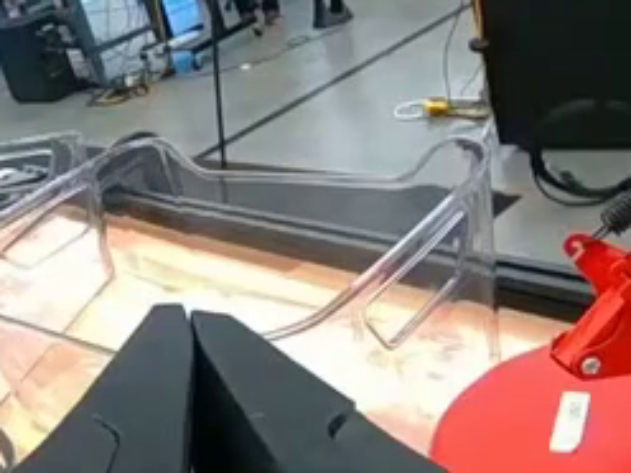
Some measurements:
The depth of the spot at column 403, row 390 is 40.5 cm.
From the spot at column 601, row 19 to the spot at column 583, row 390 it is 207.3 cm.
Of the two, the spot at column 596, row 148 and the spot at column 115, row 230, the one nearest the camera is the spot at column 115, row 230.
Looking through the camera, the spot at column 118, row 314 is about 52.8 cm away.
The estimated depth of the spot at column 405, row 342 from the camera is 34.2 cm.
From where the picture was taken, the spot at column 601, row 19 is about 224.5 cm away.
